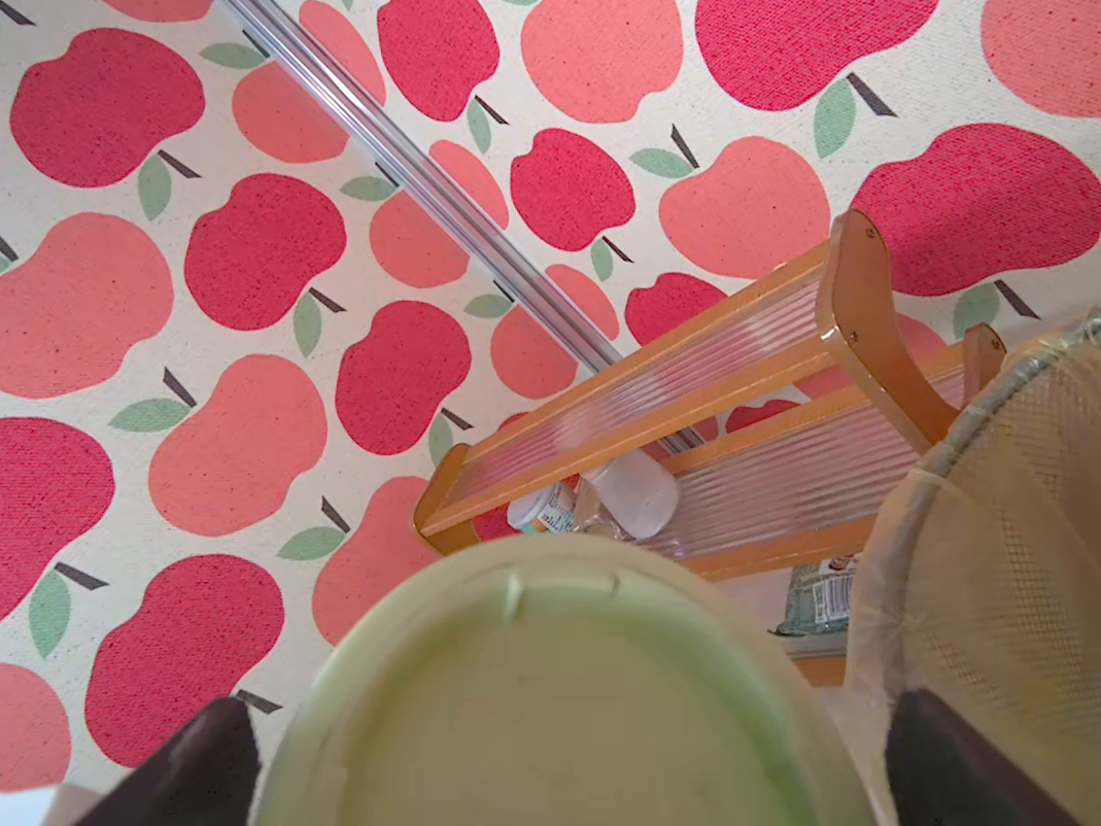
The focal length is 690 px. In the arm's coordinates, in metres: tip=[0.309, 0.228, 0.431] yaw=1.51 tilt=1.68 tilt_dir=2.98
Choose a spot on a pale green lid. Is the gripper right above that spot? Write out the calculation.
Pale green lid: at (564, 794)
Spot straight below the gripper: (566, 736)
Offset right in the picture ≈ -0.003 m
Offset up in the picture ≈ -0.006 m
Picture right, in the arm's axes = (cos(yaw), sin(yaw)) = (cos(1.51), sin(1.51)) = (0.061, 0.998)
Picture up, in the arm's axes = (-sin(yaw), cos(yaw)) = (-0.998, 0.061)
Move = offset right * picture right + offset up * picture up = -0.003 * (0.061, 0.998) + (-0.006) * (-0.998, 0.061) = (0.006, -0.003) m
Target = tip + move = (0.309, 0.228) + (0.006, -0.003) = (0.315, 0.225) m
Length of the move = sqrt(0.006^2 + (-0.003)^2) = 0.007 m
Lined up (within 0.02 m)? 0.007 < 0.02, so yes
